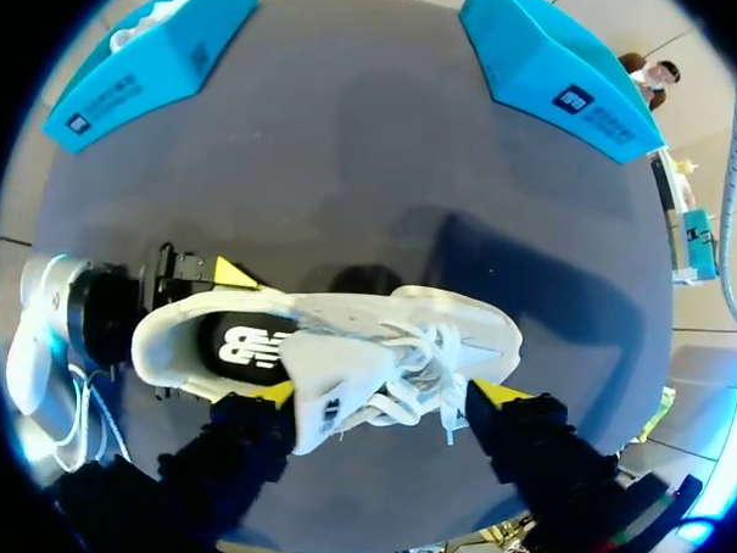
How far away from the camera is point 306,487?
20.4cm

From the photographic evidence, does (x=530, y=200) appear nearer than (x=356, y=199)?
No

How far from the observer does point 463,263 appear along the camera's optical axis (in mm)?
241

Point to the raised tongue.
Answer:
[330,396]

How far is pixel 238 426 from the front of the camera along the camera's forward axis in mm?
65

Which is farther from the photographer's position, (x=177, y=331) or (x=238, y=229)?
(x=238, y=229)

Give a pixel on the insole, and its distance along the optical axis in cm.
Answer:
(245,346), 17.5 cm

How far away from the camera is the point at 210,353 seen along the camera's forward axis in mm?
169

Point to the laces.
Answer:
[428, 367]

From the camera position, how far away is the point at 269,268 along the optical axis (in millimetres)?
222

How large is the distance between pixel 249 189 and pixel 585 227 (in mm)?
431

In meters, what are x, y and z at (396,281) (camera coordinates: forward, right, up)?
(0.232, 0.025, -0.005)

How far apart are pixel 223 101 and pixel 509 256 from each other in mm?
391

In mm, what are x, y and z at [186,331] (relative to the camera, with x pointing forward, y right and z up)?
(147, -131, -37)

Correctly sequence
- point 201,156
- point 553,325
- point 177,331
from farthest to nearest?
point 553,325 > point 201,156 > point 177,331

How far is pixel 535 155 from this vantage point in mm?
265

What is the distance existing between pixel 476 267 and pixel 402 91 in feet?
0.746

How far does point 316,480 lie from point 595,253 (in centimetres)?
47.2

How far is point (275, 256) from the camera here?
0.223 metres

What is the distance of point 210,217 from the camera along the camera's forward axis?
8.58 inches
